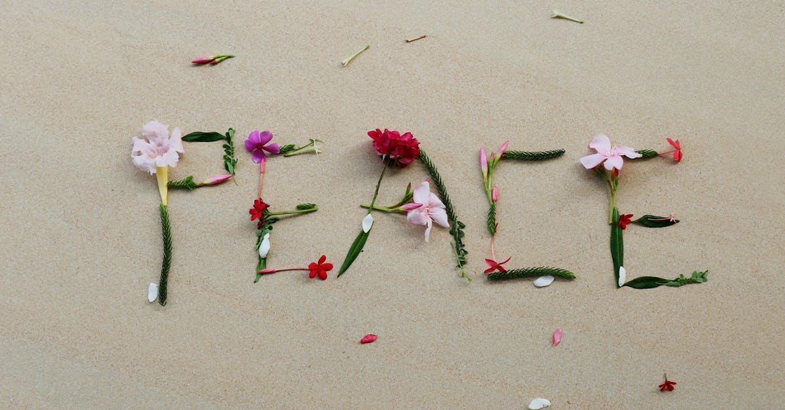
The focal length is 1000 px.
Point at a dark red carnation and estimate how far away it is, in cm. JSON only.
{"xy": [395, 146], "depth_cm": 112.7}
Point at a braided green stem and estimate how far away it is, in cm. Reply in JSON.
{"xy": [165, 255], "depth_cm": 111.9}
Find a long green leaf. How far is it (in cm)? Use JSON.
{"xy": [616, 245], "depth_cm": 113.7}
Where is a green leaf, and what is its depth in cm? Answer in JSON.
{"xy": [530, 273], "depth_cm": 112.1}
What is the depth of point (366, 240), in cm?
113.6
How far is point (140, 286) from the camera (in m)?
1.125
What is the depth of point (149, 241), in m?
1.134
